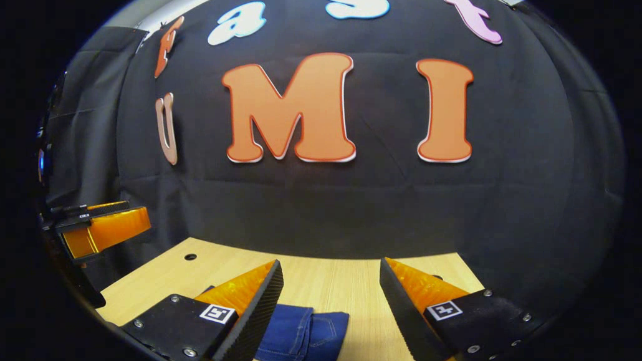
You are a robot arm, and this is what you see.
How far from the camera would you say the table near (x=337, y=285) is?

522 millimeters.

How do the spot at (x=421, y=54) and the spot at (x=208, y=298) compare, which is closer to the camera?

The spot at (x=208, y=298).

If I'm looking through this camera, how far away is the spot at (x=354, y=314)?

391 millimeters.

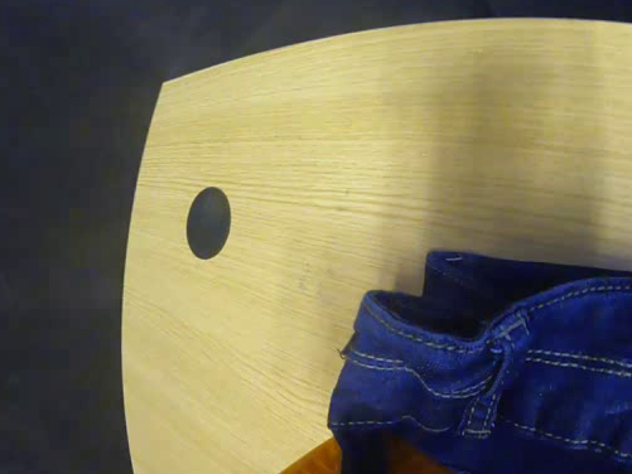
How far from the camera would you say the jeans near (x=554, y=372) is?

127 millimeters.

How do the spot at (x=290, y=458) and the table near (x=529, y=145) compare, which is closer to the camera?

The table near (x=529, y=145).

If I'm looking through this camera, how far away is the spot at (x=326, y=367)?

222 millimeters.

